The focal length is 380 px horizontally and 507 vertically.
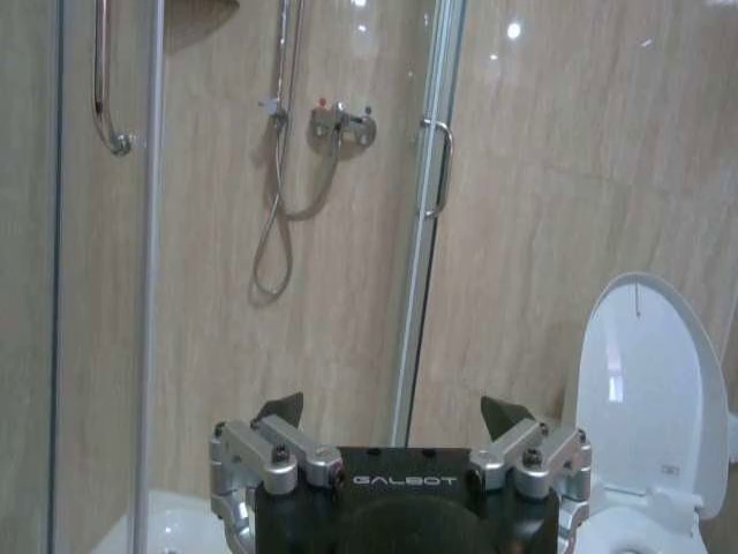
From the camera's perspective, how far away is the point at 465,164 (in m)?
1.22

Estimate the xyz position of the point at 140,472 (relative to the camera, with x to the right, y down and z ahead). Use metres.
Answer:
(-0.356, 0.219, 0.560)

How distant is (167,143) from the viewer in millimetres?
1186

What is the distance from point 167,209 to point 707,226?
5.783ft

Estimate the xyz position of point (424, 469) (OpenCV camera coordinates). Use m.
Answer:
(0.018, 0.053, 0.141)

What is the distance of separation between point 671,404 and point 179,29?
5.370 feet

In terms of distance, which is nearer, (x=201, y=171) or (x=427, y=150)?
(x=427, y=150)

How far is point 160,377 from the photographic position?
1.23m

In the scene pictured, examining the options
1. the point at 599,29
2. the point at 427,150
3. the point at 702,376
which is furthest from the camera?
the point at 599,29

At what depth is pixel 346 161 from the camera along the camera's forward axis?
120.6 cm

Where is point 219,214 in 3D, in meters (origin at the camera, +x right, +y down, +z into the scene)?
(-0.507, -0.156, 1.210)

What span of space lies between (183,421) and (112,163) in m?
0.65

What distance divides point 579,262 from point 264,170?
105.5 cm

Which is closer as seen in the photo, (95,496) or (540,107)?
(95,496)

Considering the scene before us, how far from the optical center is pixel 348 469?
14.1 centimetres

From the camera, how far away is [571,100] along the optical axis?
1204 mm

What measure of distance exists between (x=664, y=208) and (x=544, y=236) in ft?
1.31

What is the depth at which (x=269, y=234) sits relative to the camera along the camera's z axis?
121.7cm

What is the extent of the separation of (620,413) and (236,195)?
3.986 feet

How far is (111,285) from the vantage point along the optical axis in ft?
3.40

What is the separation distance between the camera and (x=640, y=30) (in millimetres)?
1180

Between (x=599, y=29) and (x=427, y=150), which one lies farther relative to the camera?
(x=599, y=29)

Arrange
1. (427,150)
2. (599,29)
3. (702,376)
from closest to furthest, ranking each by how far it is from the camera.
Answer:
(427,150), (702,376), (599,29)
